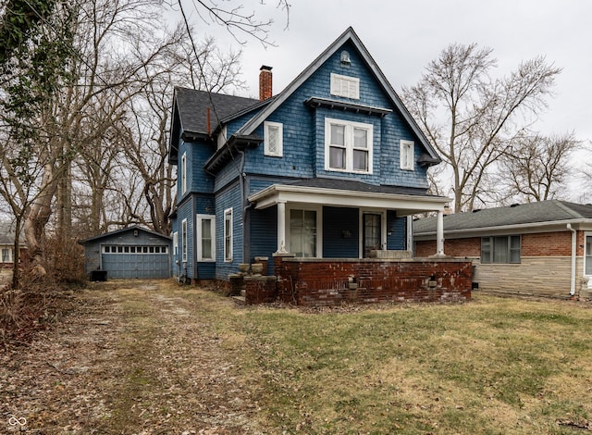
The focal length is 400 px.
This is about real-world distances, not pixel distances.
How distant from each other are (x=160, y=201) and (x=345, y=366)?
26.7 metres

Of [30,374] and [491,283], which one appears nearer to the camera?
[30,374]

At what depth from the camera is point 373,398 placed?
14.0 feet

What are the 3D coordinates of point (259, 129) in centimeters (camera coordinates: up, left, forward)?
(287, 119, 1303)

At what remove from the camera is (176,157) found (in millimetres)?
21453

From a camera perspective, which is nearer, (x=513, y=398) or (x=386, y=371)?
(x=513, y=398)

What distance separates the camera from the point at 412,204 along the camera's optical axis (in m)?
12.6

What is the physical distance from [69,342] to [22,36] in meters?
5.35

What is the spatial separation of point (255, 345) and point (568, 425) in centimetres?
415

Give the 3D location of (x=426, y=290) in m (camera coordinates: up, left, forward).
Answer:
(-2.11, -3.81, 11.65)

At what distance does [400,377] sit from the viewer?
4.89 meters

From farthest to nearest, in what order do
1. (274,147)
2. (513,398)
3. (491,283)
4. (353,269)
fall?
(491,283) > (274,147) > (353,269) > (513,398)

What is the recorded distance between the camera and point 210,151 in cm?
1611

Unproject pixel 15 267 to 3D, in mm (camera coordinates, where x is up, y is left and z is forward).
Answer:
(-1177, 6553, 9352)

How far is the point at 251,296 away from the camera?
1066 centimetres

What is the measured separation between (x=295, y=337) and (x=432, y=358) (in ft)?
7.54

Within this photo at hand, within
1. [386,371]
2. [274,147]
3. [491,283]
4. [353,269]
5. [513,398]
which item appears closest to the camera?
[513,398]

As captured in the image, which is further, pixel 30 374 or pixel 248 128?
pixel 248 128

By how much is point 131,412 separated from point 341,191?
8325 millimetres

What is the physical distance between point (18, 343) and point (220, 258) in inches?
361

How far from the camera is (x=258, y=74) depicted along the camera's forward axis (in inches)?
711

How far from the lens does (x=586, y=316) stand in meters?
9.42

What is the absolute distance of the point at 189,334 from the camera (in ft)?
23.5
